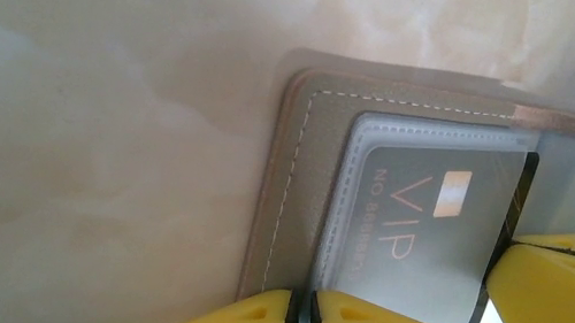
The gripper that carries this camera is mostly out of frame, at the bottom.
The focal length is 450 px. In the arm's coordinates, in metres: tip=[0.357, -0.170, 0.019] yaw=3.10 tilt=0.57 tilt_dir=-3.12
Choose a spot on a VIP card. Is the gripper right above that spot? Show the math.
VIP card: pixel (423, 223)
Spot straight below the gripper: (304, 311)
Gap right in the picture ≈ 0.029 m
Gap up in the picture ≈ 0.013 m
Picture right, in the arm's axes = (cos(yaw), sin(yaw)) = (cos(3.10), sin(3.10)) = (-0.999, 0.042)
Picture up, in the arm's axes = (-sin(yaw), cos(yaw)) = (-0.042, -0.999)
Move = gap right × picture right + gap up × picture up = 0.029 × (-0.999, 0.042) + 0.013 × (-0.042, -0.999) = (-0.030, -0.012) m
New position = tip + move = (0.357, -0.170) + (-0.030, -0.012) = (0.327, -0.182) m
Length of the move = √((-0.030)² + (-0.012)²) = 0.032 m
Lined up (within 0.02 m)? 0.032 ≥ 0.02, so no
